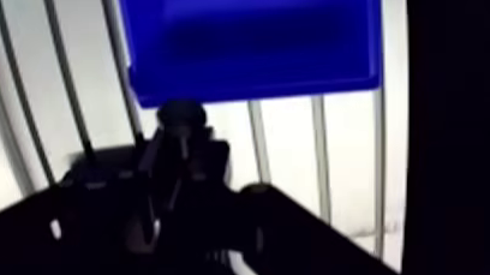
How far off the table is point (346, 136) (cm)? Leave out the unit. 0.0
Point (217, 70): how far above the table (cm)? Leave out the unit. 4.1
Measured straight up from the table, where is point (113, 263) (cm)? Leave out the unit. 26.0
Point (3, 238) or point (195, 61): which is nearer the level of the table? point (195, 61)
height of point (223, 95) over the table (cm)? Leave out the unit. 6.7
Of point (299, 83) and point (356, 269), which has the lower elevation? point (299, 83)
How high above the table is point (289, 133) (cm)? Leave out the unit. 0.0
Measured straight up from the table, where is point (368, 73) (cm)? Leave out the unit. 7.1
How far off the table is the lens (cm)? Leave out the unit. 33.4
